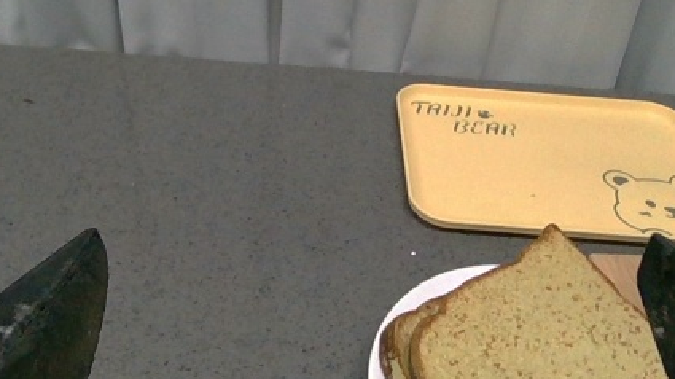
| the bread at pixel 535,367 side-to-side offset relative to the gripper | Right 10.8 centimeters. |
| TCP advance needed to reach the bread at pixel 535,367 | 14.8 centimeters. |
